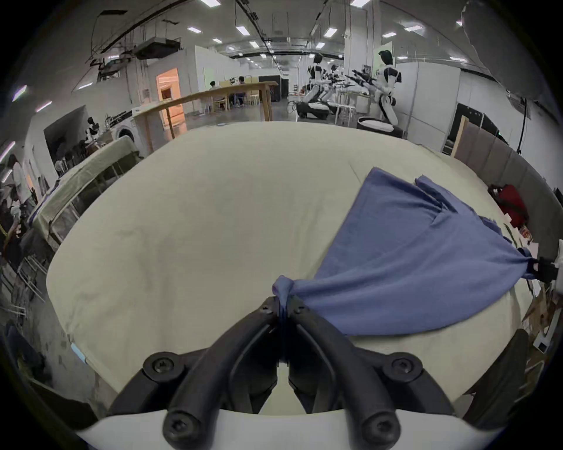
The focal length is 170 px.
Q: Quick one: depth of the spot at x=405, y=219? Tell me briefly.
A: About 237 mm from the camera.
Q: Determine whether the spot at x=224, y=269 is located at a distance greater than 100 mm from the camera. Answer yes or no.
A: Yes
Q: Is the spot at x=231, y=151 farther from the camera than the spot at x=282, y=179? Answer yes or no.
A: Yes
Q: Which is more close to camera, the spot at x=224, y=282 or the spot at x=329, y=132? Tell me briefly.
A: That's the spot at x=224, y=282.
